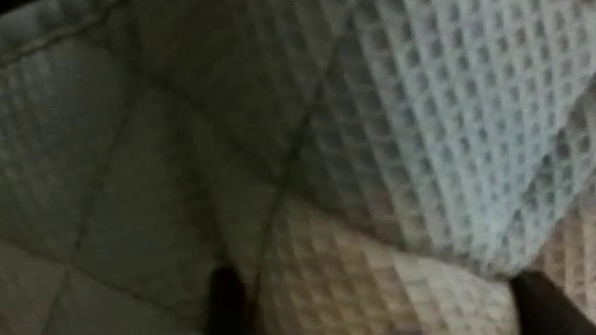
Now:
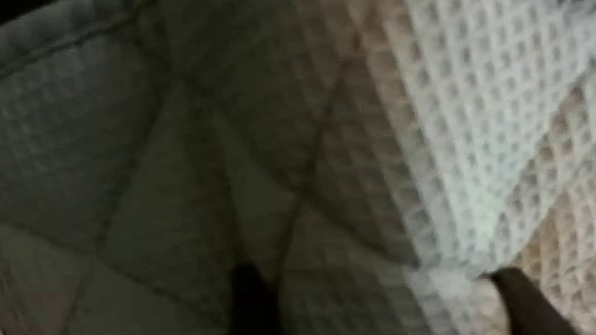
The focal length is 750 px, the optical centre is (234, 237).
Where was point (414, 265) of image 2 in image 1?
moved
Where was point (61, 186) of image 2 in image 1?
moved
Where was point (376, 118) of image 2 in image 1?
moved
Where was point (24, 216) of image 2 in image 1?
moved
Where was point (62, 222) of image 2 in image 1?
moved
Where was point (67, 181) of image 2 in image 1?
moved
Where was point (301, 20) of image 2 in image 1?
moved
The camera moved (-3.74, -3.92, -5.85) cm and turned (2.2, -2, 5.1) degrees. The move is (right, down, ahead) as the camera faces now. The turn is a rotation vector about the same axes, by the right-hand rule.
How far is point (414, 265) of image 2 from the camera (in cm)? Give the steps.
Match in image 1: it moved, so can't triangulate
Estimated depth ~ 13.3 cm
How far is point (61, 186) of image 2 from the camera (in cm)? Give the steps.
Match in image 1: it moved, so can't triangulate
Estimated depth ~ 16.0 cm
